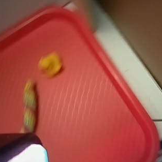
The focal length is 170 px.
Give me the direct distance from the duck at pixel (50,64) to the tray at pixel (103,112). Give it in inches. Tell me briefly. Close to 4.4 inches.
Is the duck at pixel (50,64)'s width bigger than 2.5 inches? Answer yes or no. No.
